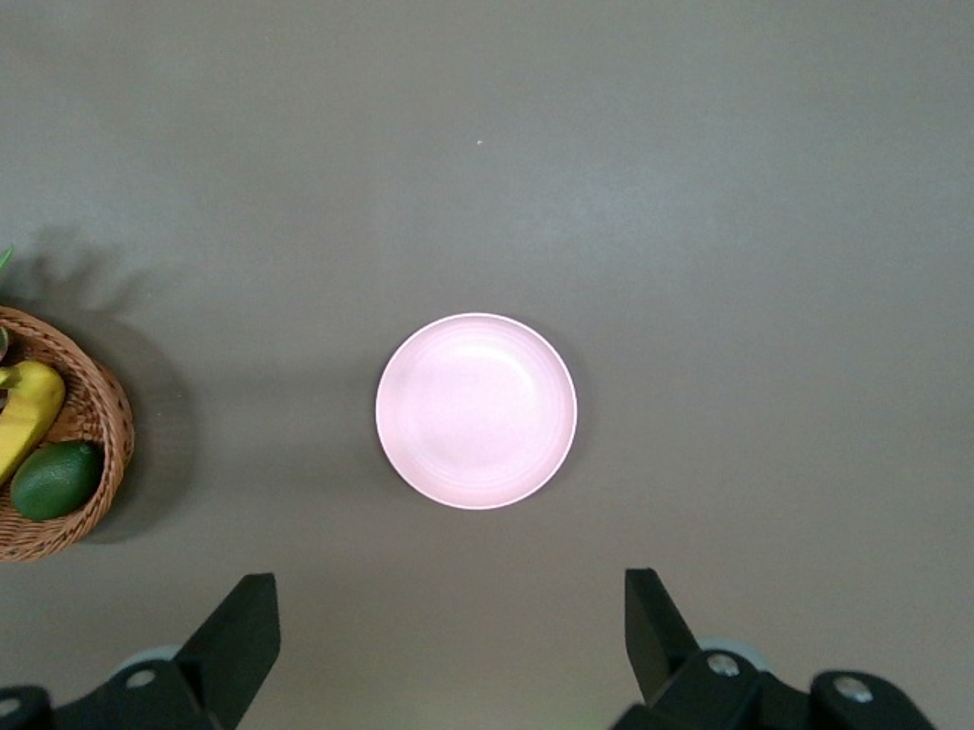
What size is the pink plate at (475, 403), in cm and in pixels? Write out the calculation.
True size ≈ 19.6 cm
Edge pixels: (376, 411), (576, 411)
Size in pixels = 576 − 376 = 200 px
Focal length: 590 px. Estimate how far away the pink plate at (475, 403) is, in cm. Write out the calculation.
Distance = focal length × true size / size in pixels = 590 × 19.6 / 200 = 57.8 cm
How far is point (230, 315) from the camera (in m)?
0.59
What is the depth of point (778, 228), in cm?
57.2
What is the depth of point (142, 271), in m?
0.58
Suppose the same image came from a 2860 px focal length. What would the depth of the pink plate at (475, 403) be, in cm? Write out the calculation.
Distance = focal length × true size / size in pixels = 2860 × 19.6 / 200 = 280.3 cm
